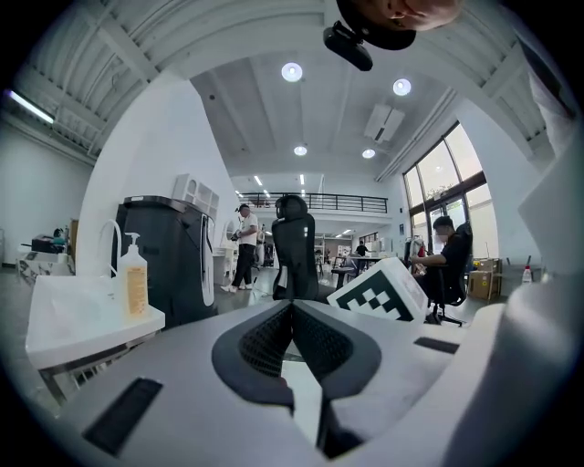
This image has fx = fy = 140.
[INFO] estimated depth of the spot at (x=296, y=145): 5.428 meters
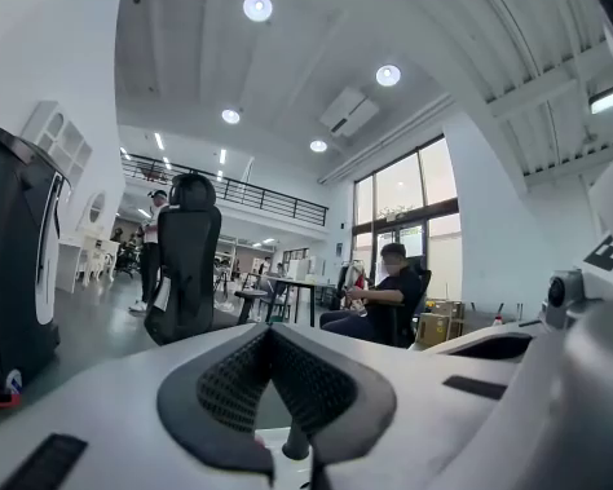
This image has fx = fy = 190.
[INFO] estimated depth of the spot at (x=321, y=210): 6.967 meters
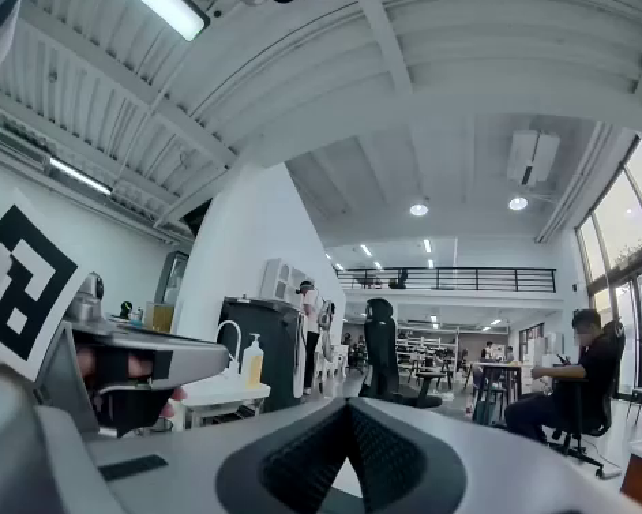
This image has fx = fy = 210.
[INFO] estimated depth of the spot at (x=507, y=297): 4.272 meters
